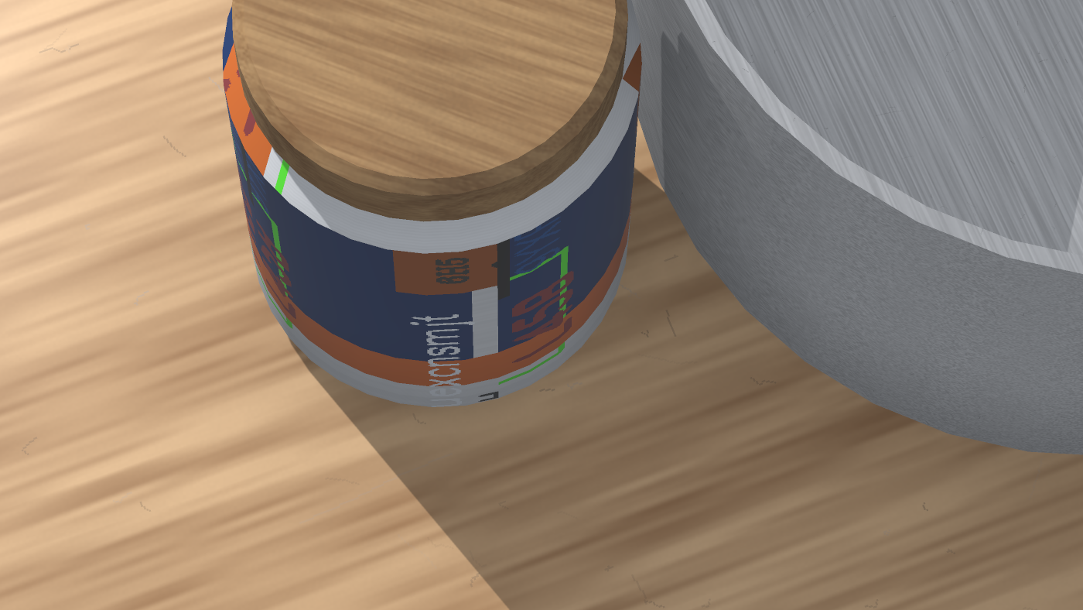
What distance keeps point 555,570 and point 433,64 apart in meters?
0.117

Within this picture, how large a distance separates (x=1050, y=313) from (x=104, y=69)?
19.2 centimetres

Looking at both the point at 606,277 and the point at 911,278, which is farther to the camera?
the point at 606,277

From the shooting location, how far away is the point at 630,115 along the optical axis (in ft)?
2.118

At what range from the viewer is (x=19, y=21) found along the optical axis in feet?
2.430

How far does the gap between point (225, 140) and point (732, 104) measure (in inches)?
4.86

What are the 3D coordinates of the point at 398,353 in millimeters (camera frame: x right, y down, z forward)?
(-24, 8, 684)

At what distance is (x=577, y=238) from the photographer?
0.659m

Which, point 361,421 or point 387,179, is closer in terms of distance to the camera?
point 387,179

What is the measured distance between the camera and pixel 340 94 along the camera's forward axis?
0.625 meters

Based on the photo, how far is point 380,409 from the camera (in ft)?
2.347

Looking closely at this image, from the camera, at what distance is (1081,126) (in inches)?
28.76

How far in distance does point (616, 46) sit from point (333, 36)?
0.044m

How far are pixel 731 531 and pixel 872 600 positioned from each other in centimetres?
2.7

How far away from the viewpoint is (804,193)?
2.127 ft

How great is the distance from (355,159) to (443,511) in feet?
0.348

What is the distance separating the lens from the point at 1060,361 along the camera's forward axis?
664 millimetres

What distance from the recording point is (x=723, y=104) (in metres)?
0.651

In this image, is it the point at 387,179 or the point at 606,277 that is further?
the point at 606,277

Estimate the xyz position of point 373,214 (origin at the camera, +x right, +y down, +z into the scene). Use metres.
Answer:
(-0.027, -0.014, 0.636)

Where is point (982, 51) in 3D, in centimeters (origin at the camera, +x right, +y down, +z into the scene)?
(8.1, -4.6, 73.5)
